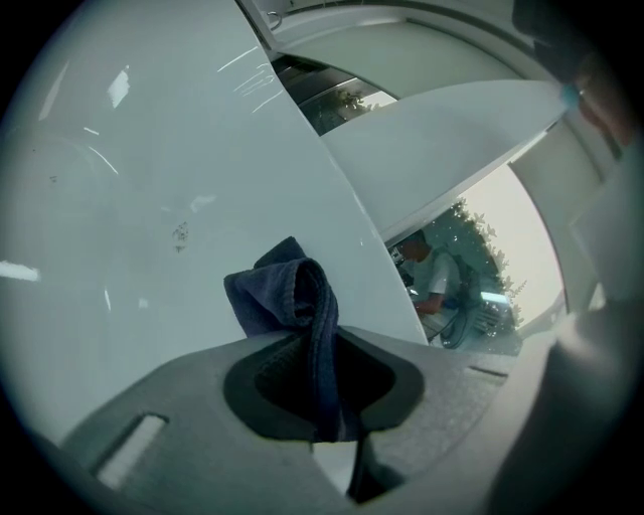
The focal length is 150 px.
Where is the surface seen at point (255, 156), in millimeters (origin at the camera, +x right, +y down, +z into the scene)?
(-83, -123, 158)

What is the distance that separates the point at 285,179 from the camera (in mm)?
142

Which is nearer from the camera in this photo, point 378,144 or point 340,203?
point 340,203

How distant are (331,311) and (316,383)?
0.164 ft

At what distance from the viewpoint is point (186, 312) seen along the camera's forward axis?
144 millimetres

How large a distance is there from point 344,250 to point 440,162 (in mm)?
218

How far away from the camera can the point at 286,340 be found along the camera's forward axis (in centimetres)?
8.3

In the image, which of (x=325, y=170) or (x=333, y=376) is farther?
(x=325, y=170)

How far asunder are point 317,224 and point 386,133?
219 mm

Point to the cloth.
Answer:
[293, 293]

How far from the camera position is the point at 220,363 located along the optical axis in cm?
5.4

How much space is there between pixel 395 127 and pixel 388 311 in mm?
285

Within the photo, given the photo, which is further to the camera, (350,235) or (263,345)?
(350,235)

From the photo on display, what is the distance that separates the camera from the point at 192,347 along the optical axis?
139mm

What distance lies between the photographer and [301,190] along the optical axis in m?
0.136

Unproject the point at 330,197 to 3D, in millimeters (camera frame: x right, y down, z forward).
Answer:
(7, -52, 129)

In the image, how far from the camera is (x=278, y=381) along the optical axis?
0.067 m

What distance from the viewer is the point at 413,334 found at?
0.096 metres
